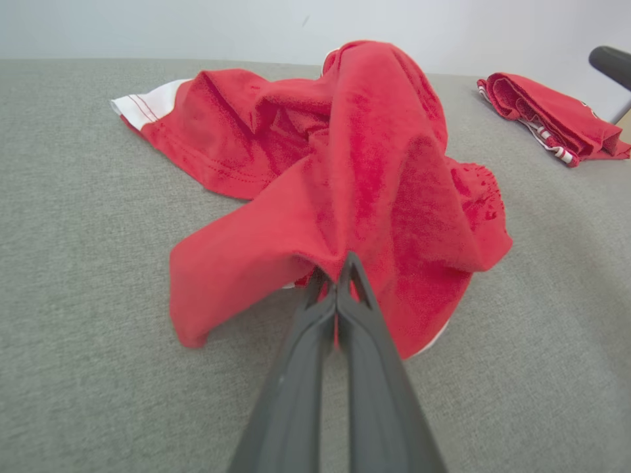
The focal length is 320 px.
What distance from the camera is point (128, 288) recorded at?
0.510 feet

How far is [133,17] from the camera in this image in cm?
39.8

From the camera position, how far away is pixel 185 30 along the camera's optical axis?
16.83 inches

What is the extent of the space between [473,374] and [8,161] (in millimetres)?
289

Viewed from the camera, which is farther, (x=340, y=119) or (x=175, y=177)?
(x=175, y=177)

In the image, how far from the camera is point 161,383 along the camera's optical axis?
13.6cm

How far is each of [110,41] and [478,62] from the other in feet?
2.199

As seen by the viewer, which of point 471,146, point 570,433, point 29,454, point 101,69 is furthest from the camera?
point 471,146

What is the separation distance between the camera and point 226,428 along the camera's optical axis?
133mm

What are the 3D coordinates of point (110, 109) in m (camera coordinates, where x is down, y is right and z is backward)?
(-0.093, -0.150, -0.238)

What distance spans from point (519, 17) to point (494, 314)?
2.334ft

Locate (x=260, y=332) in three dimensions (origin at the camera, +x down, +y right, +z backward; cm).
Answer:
(4.6, -2.6, -15.7)

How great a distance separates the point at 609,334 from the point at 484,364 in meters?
0.116

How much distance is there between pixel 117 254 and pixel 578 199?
38.6cm

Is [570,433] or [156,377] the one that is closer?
[156,377]

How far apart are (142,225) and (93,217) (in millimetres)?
25

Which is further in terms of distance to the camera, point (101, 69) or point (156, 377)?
point (101, 69)

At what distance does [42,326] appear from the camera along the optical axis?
13.9 centimetres

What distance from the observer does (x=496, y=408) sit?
0.532 feet

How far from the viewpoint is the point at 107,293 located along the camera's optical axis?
0.152 metres

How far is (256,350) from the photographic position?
15.2 centimetres

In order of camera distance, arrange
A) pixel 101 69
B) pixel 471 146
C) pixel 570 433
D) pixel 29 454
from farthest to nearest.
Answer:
pixel 471 146 → pixel 101 69 → pixel 570 433 → pixel 29 454

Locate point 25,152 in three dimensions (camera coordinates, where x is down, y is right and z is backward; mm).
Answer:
(-51, -175, -196)
